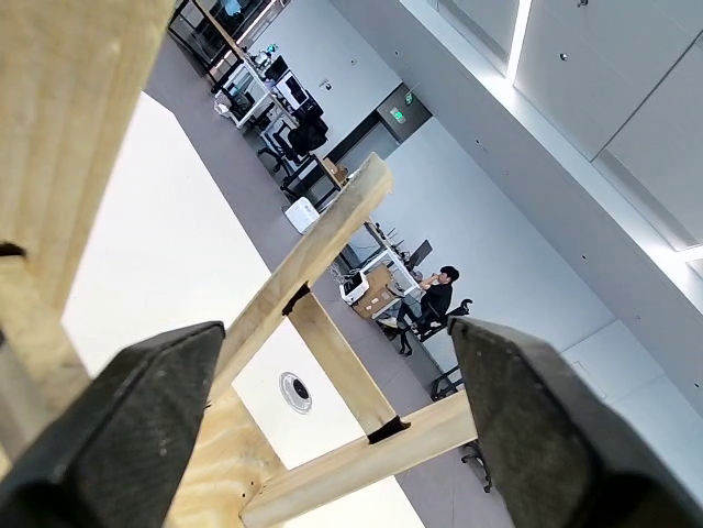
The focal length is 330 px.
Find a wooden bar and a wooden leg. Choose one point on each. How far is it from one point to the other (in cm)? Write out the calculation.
Wooden bar: pixel (443, 426), depth ≈ 18.7 cm
Wooden leg: pixel (323, 242), depth ≈ 19.8 cm
Difference across the image ≈ 12.5 cm
Depth difference = 19.8 - 18.7 = 1.1 cm
Straight-line distance = sqrt(difference across the image^2 + depth difference^2) = sqrt(12.5^2 + 1.1^2) = 12.5 cm
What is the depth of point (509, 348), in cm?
6.9
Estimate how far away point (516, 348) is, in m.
0.068
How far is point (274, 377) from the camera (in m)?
0.387
